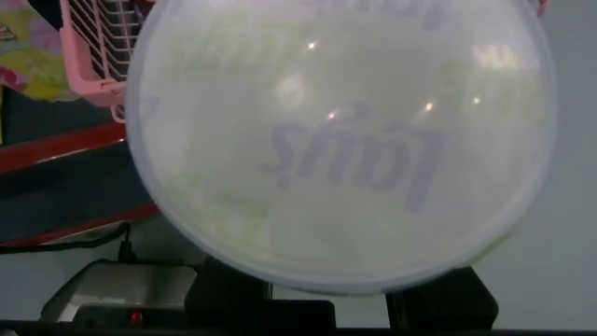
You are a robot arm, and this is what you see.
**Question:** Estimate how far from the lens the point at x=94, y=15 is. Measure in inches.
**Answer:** approx. 14.2 in

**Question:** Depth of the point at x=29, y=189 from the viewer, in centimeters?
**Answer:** approx. 86.1 cm

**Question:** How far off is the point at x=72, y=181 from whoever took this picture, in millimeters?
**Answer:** approx. 875 mm

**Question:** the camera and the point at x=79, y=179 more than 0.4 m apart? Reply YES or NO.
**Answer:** YES

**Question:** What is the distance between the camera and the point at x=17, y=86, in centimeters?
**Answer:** approx. 46.6 cm

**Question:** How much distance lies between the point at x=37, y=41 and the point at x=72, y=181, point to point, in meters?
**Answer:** approx. 0.589 m

